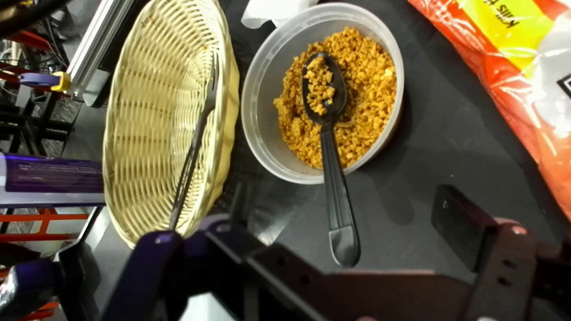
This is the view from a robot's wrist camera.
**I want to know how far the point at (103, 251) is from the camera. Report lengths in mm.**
422 millimeters.

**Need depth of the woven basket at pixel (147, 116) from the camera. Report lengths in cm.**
34.0 centimeters.

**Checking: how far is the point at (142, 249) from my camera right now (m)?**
0.101 meters.

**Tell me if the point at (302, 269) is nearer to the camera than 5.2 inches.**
Yes.

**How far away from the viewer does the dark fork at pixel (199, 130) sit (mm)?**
297 millimeters.

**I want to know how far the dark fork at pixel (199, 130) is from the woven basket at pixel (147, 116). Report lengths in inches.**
3.2 inches.

